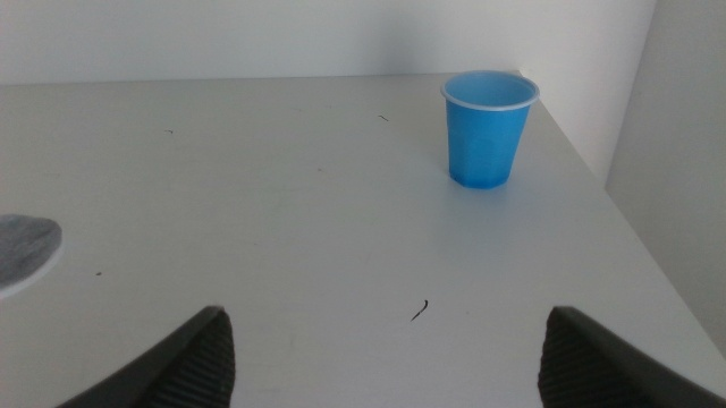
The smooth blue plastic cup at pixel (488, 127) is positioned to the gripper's right.
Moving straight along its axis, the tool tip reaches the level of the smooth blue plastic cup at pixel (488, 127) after 27.5 cm.
